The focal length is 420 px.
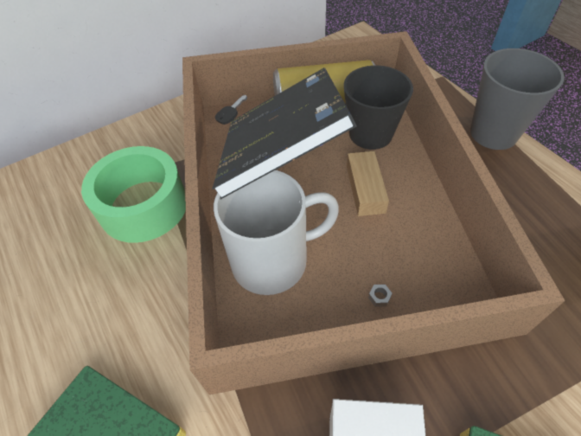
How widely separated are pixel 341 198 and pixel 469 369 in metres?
0.223

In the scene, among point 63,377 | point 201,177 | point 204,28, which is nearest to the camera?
point 63,377

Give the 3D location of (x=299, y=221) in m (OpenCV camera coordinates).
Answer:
(0.008, 0.002, 0.358)

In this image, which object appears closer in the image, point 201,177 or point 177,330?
point 177,330

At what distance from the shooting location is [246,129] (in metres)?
0.445

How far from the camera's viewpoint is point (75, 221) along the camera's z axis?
1.629ft

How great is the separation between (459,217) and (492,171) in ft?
0.307

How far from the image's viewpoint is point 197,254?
37.4 centimetres

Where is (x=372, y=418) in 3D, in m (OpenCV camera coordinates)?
(0.058, 0.142, 0.300)

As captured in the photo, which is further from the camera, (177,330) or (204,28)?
(204,28)

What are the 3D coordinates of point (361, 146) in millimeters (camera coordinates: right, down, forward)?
(92, -92, 542)

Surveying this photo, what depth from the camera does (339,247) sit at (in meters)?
0.457

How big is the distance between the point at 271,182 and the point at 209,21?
1.430 feet

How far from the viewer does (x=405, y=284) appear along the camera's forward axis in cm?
42.9

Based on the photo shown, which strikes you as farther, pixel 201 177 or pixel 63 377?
pixel 201 177

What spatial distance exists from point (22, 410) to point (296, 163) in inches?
14.61

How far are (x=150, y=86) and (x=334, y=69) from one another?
1.140ft

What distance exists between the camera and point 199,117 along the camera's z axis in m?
0.528

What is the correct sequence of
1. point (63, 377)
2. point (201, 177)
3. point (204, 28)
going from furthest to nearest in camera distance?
point (204, 28) → point (201, 177) → point (63, 377)

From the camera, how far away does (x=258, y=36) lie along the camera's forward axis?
77.9 centimetres

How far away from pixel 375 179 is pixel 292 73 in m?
0.178

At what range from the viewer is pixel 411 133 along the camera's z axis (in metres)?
0.556

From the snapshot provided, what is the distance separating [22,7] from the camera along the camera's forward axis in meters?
0.552
